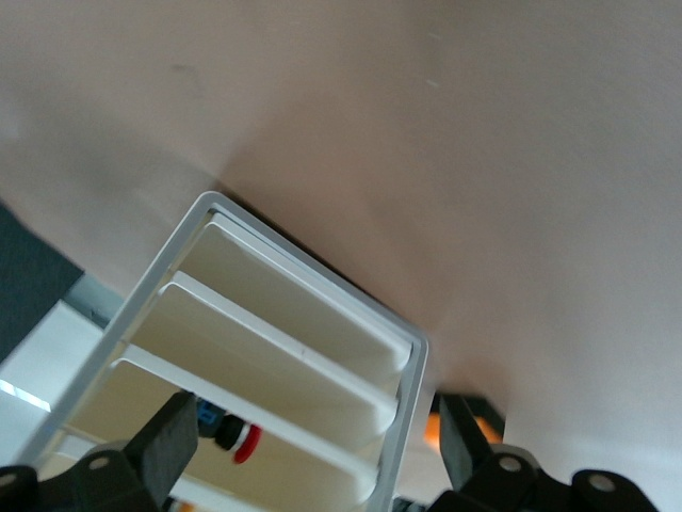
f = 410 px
> Compared to pixel (x=353, y=192), how much farther from the lens is pixel (x=93, y=144)? In inches, please. Number only.
2.9
> Which is closest to the camera between pixel (x=319, y=141) and pixel (x=445, y=436)?
pixel (x=445, y=436)
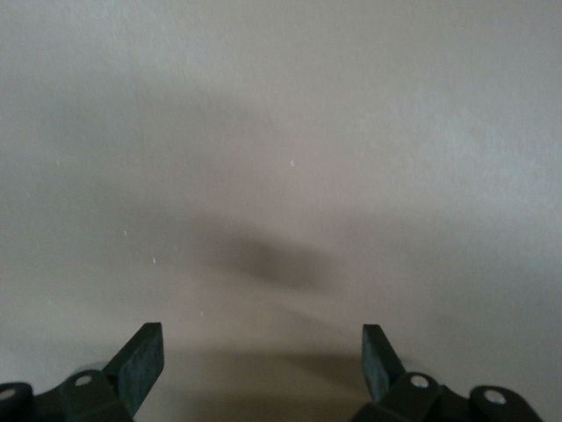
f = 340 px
> Compared to pixel (x=380, y=392), how much farther from the lens is pixel (x=444, y=41)? In inches, please. Number only.
2.3
> Which is closest to the camera between pixel (x=476, y=76) and pixel (x=284, y=367)?
pixel (x=476, y=76)
